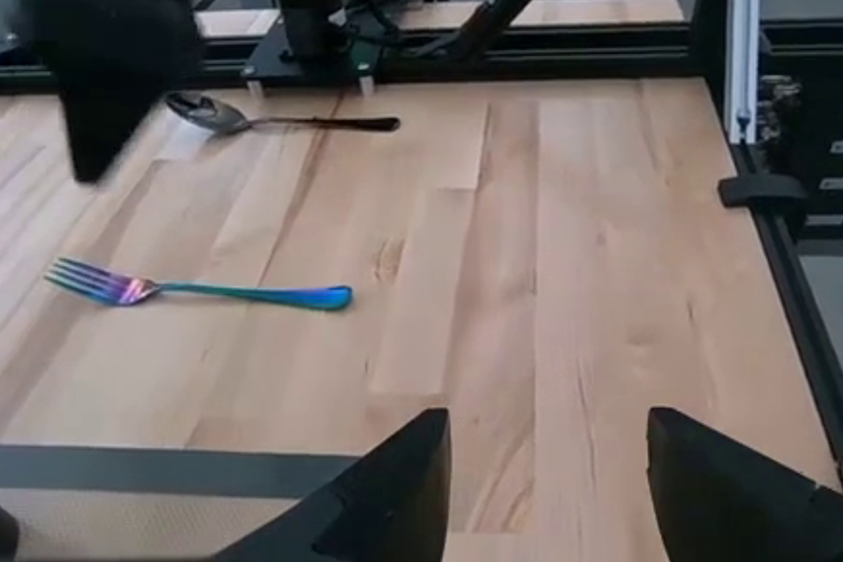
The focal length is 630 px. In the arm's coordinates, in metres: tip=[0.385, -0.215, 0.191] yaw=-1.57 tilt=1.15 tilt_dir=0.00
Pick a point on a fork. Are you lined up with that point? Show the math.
Fork: pixel (118, 290)
Where the gripper would land if lowered straight down: below the image
Error right in the image ≈ -0.263 m
Error up in the image ≈ 0.248 m
Image right, in the arm's axes = (cos(yaw), sin(yaw)) = (cos(-1.57), sin(-1.57)) = (0.001, -1.000)
Image up, in the arm's axes = (-sin(yaw), cos(yaw)) = (1.000, 0.001)
Move = error right · image right + error up · image up = -0.263 · (0.001, -1.000) + 0.248 · (1.000, 0.001) = (0.248, 0.263) m
Goal = tip + move = (0.385, -0.215) + (0.248, 0.263) = (0.633, 0.048) m
Length of the move = √(0.248² + 0.263²) = 0.361 m
Lined up (within 0.02 m)? 0.361 ≥ 0.02, so no
